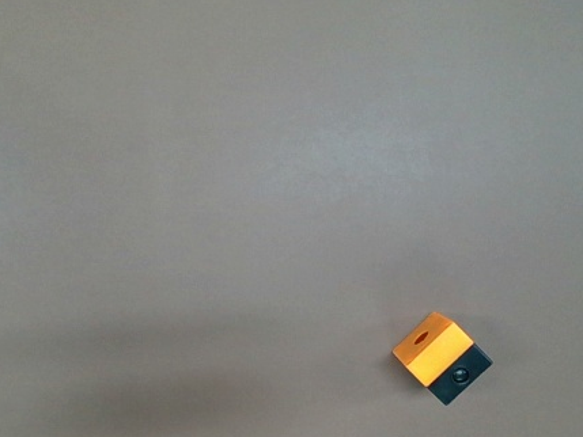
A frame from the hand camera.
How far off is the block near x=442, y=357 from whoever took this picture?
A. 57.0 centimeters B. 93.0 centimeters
A
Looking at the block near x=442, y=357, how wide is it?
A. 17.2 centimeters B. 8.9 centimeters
B
